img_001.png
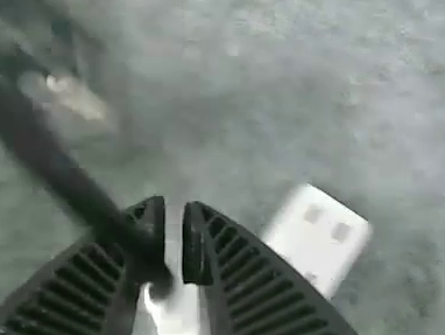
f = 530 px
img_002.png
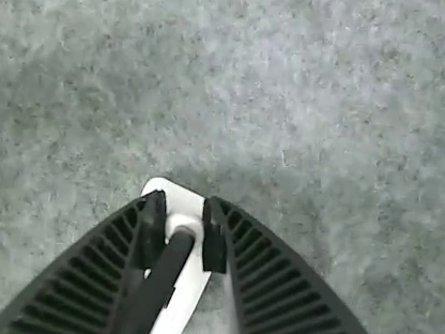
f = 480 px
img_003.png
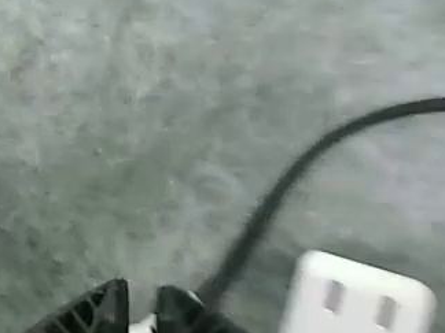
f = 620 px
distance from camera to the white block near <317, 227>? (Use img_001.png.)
Roughly 0.224 meters
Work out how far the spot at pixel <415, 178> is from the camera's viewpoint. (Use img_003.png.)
Roughly 0.177 meters
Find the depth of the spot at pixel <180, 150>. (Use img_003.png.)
Roughly 0.186 meters
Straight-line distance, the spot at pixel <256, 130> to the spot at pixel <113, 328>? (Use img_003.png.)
Roughly 0.088 meters
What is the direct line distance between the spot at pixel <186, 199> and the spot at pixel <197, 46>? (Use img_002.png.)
Roughly 0.055 meters
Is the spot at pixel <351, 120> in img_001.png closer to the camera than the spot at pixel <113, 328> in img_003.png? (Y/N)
N
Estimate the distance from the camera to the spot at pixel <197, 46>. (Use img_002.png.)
Roughly 0.172 meters
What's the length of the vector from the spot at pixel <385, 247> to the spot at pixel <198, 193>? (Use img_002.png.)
Roughly 0.068 meters
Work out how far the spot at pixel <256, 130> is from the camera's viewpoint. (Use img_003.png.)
Roughly 0.185 meters
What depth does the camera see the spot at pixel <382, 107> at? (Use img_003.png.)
Roughly 0.183 meters
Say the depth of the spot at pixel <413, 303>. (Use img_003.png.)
Roughly 0.161 meters
